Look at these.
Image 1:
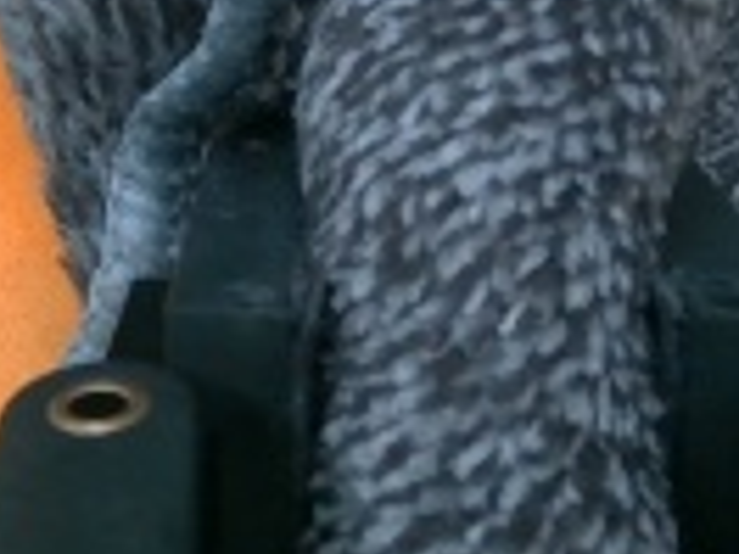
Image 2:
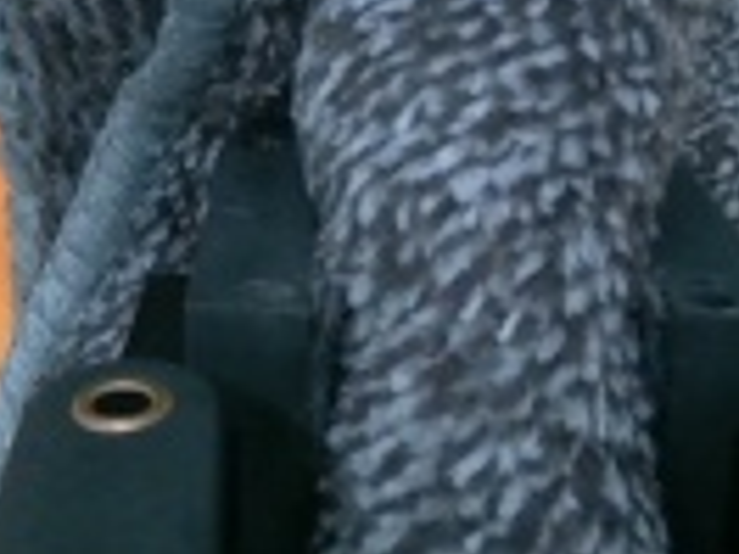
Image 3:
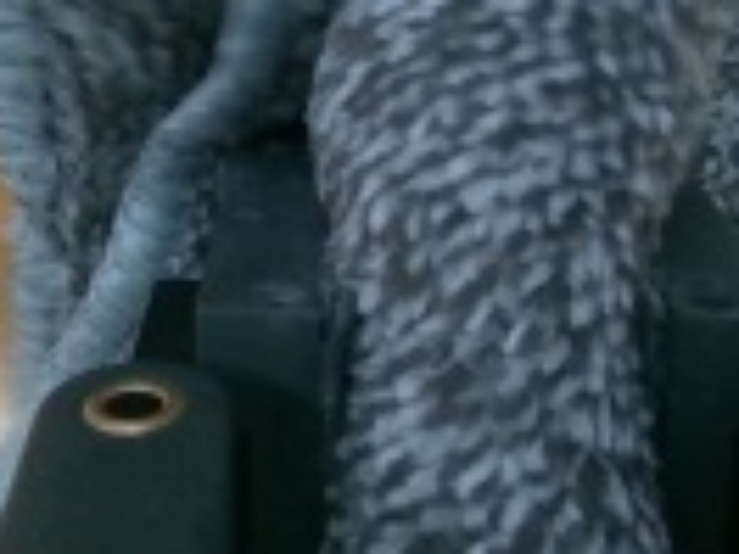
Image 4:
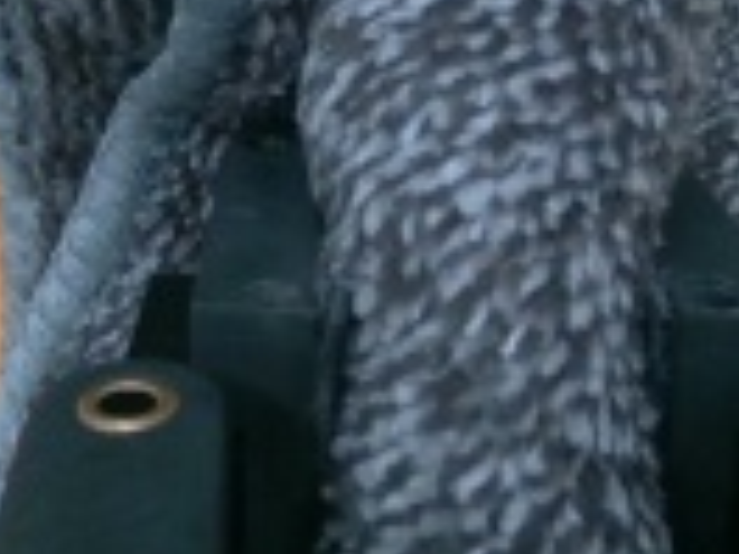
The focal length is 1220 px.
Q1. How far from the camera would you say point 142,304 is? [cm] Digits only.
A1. 9.0

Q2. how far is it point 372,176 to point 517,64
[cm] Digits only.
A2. 1.2

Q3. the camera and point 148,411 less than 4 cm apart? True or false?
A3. false

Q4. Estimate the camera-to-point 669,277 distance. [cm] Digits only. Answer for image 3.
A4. 8.0

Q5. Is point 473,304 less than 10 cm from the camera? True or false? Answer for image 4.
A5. true

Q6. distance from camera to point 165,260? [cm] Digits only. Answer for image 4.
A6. 9.3

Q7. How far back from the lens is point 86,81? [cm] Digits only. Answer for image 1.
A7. 9.2

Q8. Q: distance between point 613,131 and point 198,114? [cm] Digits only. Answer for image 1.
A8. 3.2

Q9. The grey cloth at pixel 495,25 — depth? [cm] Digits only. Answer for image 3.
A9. 7.5

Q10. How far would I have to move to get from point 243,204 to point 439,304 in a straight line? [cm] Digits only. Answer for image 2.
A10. 1.8

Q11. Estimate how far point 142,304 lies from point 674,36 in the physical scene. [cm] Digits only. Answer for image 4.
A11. 4.2

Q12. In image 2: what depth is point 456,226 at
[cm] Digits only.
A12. 7.6

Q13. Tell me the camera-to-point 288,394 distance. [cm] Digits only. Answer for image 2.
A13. 7.6

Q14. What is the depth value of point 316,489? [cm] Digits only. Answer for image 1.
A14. 7.4

